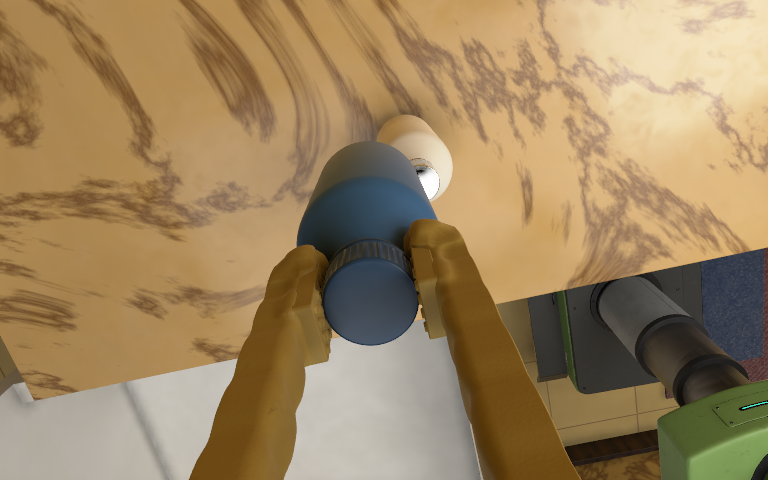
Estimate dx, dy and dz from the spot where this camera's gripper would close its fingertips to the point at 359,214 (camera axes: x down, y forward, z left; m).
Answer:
(-0.019, 0.000, 0.004)

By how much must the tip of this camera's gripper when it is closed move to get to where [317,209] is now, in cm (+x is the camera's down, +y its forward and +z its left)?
(-2.1, 0.8, 1.9)

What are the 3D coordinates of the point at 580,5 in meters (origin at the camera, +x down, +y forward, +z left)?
(-0.263, 0.587, -0.220)

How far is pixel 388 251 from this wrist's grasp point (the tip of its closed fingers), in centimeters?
2.2

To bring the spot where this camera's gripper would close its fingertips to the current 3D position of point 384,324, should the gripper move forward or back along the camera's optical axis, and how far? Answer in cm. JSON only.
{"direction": "back", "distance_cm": 2.3}

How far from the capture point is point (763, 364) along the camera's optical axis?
1.800 meters

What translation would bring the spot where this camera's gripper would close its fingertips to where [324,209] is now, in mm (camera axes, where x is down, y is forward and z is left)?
(-21, 6, 16)

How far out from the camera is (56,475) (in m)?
1.187

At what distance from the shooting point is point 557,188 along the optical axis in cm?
65.5

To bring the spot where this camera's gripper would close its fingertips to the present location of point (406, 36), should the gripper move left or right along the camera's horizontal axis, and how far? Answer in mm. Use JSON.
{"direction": "right", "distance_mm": 30}

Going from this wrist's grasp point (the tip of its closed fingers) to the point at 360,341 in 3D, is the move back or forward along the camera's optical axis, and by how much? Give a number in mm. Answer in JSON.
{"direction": "back", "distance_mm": 21}

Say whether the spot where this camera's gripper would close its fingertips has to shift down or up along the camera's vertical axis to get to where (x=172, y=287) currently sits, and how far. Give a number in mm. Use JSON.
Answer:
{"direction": "down", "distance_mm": 52}

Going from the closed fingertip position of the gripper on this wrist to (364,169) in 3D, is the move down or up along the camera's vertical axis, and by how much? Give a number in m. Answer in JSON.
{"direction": "up", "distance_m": 0.037}

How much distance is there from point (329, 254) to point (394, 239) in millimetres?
22

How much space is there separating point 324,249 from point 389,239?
0.89 inches

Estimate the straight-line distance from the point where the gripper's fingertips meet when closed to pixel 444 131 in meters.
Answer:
0.484

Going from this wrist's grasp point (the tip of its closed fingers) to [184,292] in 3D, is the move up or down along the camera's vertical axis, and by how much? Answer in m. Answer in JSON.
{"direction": "down", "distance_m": 0.059}

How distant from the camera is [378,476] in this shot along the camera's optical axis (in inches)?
64.68

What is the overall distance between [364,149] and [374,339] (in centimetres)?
11.5

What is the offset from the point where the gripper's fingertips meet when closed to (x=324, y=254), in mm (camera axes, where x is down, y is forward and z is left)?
(-5, 2, 15)
